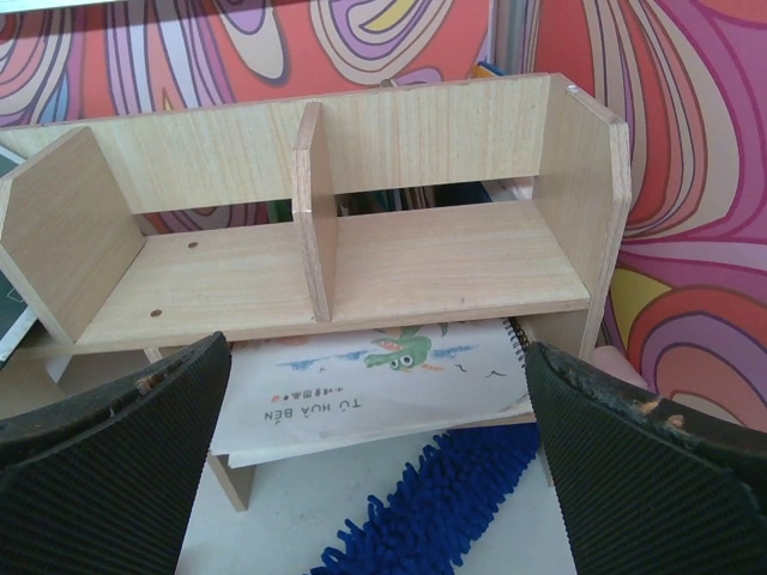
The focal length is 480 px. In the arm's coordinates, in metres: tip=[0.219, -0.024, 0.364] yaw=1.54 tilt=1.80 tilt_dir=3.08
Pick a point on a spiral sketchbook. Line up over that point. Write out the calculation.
Spiral sketchbook: at (384, 371)
Spot straight below the gripper: (401, 525)
Offset right in the image ≈ -0.017 m
Offset up in the image ≈ 0.196 m
Image right, in the arm's axes = (cos(yaw), sin(yaw)) = (cos(1.54), sin(1.54)) = (0.031, 1.000)
Image up, in the arm's axes = (-sin(yaw), cos(yaw)) = (-1.000, 0.031)
Move = offset right × image right + offset up × image up = -0.017 × (0.031, 1.000) + 0.196 × (-1.000, 0.031) = (-0.197, -0.011) m
New position = tip + move = (0.219, -0.024) + (-0.197, -0.011) = (0.022, -0.035) m
Length of the move = √((-0.197)² + (-0.011)²) = 0.197 m
Already lined up (within 0.02 m)? 0.197 ≥ 0.02, so no
